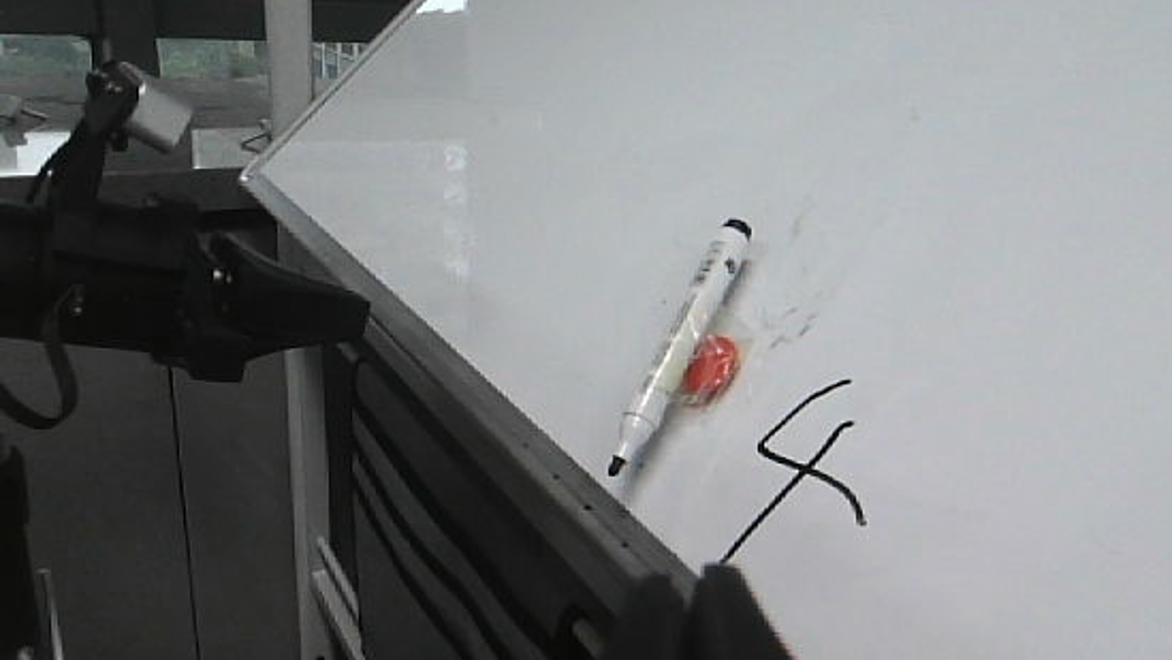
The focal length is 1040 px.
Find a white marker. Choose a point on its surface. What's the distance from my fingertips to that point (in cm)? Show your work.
Where the fingertips would meet: at (697, 648), depth ≈ 11.7 cm
White marker: at (718, 270), depth ≈ 45.7 cm
Ahead = object depth - fingertip depth = 45.7 - 11.7 = 34.0 cm
Right of the fingertips ≈ 1.1 cm
Down from the fingertips ≈ -7.3 cm
Distance = sqrt(ahead^2 + right^2 + down^2) = sqrt(34.0^2 + 1.1^2 + (-7.3)^2) = 34.8 cm
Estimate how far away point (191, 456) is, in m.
1.080
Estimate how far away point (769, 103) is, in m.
0.536
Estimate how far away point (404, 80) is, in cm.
86.8
